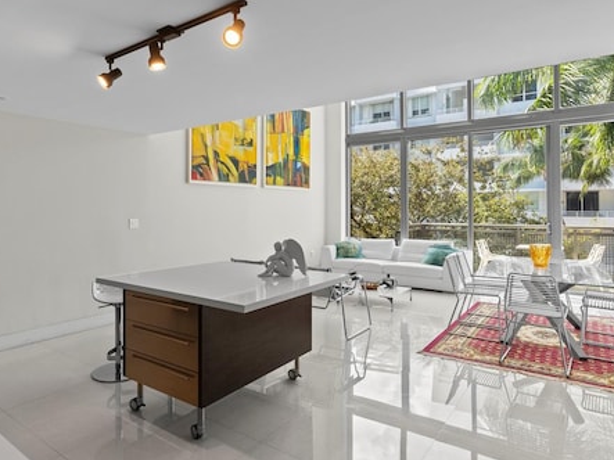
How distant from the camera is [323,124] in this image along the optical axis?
8.46 metres

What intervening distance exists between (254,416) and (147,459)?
723 millimetres

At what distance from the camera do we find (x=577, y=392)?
11.0ft

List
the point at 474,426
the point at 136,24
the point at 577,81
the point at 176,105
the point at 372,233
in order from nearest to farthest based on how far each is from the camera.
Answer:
1. the point at 136,24
2. the point at 474,426
3. the point at 176,105
4. the point at 577,81
5. the point at 372,233

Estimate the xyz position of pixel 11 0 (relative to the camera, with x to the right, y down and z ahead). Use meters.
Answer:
(-1.33, -1.03, 1.78)

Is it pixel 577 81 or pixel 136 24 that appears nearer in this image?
pixel 136 24

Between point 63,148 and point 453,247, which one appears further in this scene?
point 453,247

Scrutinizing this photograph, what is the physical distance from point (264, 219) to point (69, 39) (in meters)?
4.71

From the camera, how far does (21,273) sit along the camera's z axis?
3836 mm

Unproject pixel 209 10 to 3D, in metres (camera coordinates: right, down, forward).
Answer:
(-0.47, -1.06, 2.01)

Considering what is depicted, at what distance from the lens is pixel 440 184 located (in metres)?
7.63

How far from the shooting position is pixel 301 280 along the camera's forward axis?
2839 millimetres

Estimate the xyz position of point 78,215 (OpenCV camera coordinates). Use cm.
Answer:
(-238, -15, 427)

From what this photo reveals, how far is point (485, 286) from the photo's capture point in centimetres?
470

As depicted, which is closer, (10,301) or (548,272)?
(10,301)

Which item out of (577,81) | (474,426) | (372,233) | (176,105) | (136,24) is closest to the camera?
(136,24)

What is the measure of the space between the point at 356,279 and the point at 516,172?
3.41 meters

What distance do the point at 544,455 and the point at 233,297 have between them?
1834 mm

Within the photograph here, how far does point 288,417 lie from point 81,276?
9.30 ft

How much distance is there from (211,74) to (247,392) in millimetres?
2265

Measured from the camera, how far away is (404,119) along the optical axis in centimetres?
785

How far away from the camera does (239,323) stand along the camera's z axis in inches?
103

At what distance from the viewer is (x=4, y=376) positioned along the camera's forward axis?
10.3 feet
